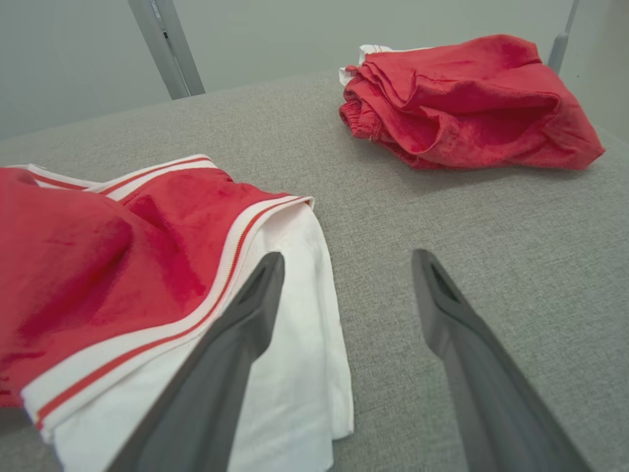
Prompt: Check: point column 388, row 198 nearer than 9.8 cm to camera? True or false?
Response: false

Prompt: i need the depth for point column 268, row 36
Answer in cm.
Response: approximately 65.0 cm

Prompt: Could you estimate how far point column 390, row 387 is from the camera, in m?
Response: approximately 0.142 m

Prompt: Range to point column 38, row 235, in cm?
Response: approximately 12.5 cm

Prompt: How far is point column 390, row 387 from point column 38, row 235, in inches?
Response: approximately 6.1 in

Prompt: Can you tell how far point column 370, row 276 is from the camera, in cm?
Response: approximately 17.7 cm

